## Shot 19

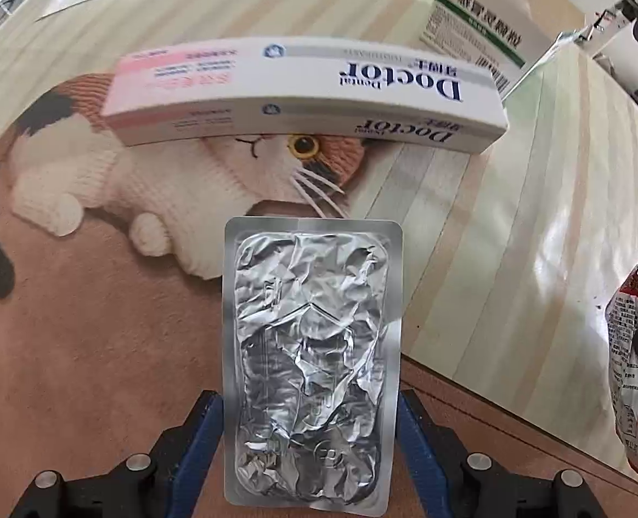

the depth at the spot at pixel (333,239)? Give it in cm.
around 16.8 centimeters

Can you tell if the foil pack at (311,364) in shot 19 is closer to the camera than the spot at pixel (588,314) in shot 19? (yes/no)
yes

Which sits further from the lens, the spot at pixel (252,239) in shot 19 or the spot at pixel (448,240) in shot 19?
the spot at pixel (448,240) in shot 19

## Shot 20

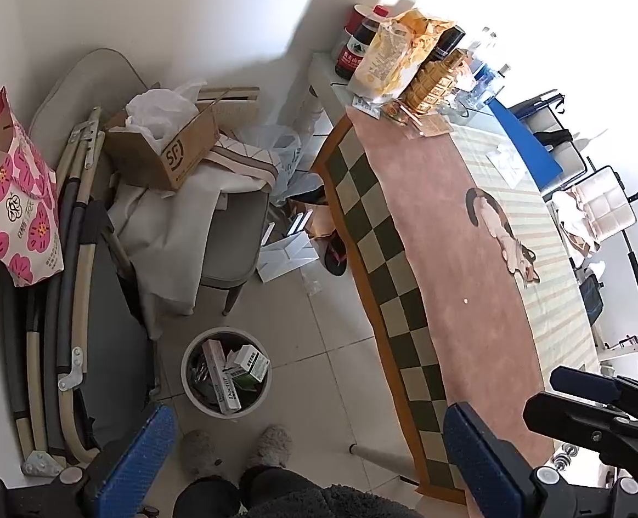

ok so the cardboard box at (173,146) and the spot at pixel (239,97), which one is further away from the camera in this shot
the spot at pixel (239,97)

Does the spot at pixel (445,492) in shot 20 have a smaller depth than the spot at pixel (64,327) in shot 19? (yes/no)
no

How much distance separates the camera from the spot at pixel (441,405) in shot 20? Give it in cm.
around 58.4 centimeters

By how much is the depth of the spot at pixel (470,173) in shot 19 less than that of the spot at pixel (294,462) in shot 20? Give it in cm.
84.2 centimeters

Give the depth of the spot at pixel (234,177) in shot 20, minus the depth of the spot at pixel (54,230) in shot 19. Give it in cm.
56.7 centimeters

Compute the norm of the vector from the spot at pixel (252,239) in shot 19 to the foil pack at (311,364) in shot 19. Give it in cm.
around 6.8 centimeters

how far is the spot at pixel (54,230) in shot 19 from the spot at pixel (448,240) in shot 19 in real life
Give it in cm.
around 27.2 centimeters

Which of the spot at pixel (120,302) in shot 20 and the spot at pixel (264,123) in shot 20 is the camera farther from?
the spot at pixel (264,123) in shot 20

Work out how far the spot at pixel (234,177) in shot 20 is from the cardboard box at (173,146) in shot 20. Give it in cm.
around 18.4 centimeters

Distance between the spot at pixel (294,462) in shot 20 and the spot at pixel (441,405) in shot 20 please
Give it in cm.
around 73.2 centimeters

